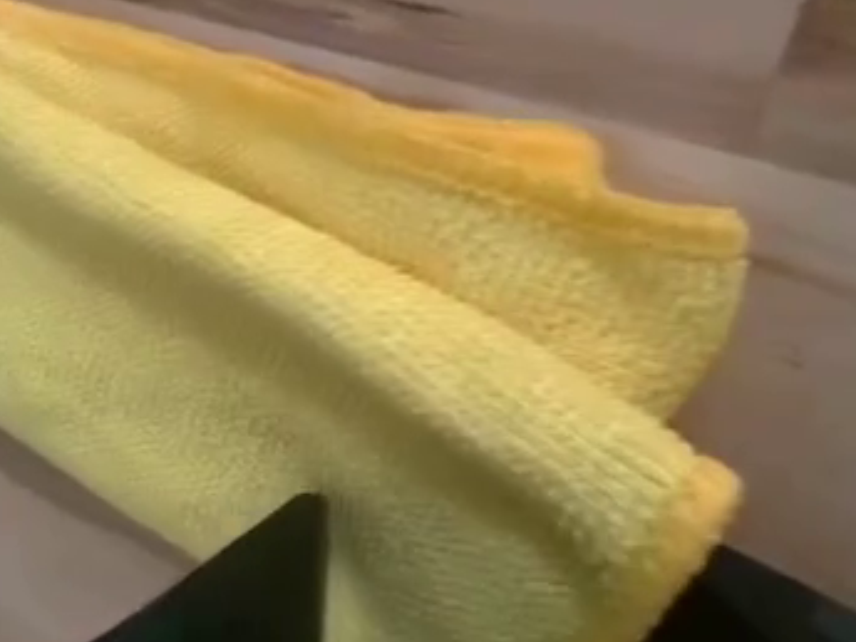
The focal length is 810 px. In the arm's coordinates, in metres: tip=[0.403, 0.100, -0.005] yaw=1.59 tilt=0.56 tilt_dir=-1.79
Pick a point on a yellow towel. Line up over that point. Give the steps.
Yellow towel: at (271, 286)
Going straight down, the gripper lands at: (471, 526)
Offset right in the image ≈ -0.019 m
Offset up in the image ≈ 0.032 m
Image right, in the arm's axes = (cos(yaw), sin(yaw)) = (cos(1.59), sin(1.59)) = (-0.019, 1.000)
Image up, in the arm's axes = (-sin(yaw), cos(yaw)) = (-1.000, -0.019)
Move = offset right × image right + offset up × image up = -0.019 × (-0.019, 1.000) + 0.032 × (-1.000, -0.019) = (-0.032, -0.020) m
New position = tip + move = (0.403, 0.100) + (-0.032, -0.020) = (0.371, 0.080) m
Length of the move = √((-0.032)² + (-0.020)²) = 0.038 m
Lined up before the move (within 0.02 m)? 0.038 ≥ 0.02, so no
